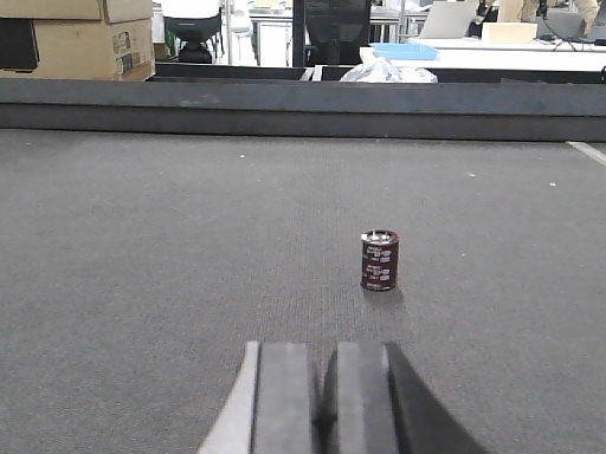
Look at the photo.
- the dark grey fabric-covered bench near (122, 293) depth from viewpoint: 45.9cm
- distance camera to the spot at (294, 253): 52.4cm
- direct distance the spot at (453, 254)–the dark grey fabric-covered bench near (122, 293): 28.3cm
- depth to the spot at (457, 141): 87.9cm
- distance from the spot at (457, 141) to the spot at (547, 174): 17.5cm
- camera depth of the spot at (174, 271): 49.4cm
